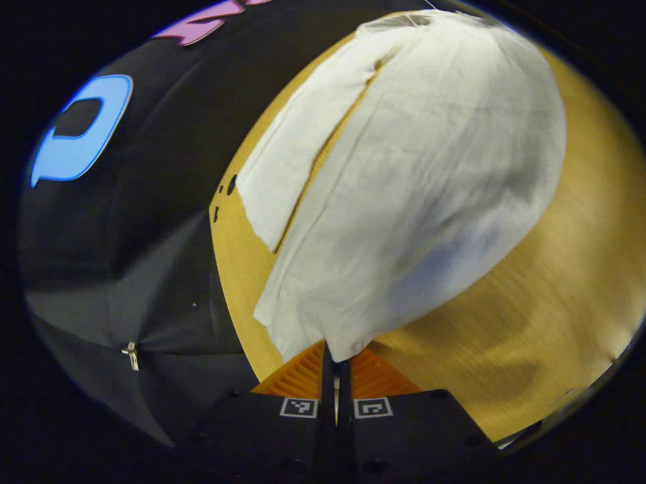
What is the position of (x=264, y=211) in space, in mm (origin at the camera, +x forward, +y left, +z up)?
(275, 78, 46)

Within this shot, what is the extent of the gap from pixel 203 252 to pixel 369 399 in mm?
646

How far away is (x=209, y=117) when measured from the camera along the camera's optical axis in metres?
0.375

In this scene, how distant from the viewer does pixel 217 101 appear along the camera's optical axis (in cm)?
35.2

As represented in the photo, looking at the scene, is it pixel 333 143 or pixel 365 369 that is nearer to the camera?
pixel 365 369

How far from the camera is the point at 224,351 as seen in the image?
532 millimetres

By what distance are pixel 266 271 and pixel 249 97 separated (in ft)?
1.612

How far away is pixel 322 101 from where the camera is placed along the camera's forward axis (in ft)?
0.804

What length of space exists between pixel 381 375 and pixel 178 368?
65.2cm

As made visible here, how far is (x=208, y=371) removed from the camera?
463 millimetres

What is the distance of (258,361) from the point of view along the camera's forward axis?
0.208m

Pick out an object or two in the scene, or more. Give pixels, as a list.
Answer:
- wooden table [566, 302]

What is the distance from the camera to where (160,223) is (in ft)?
1.535

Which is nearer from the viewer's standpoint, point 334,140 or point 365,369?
point 365,369

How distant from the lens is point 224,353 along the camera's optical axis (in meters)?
0.528

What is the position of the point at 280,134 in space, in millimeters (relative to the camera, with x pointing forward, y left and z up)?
(305, 71, 197)

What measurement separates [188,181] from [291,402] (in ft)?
1.921

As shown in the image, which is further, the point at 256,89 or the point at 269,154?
the point at 256,89
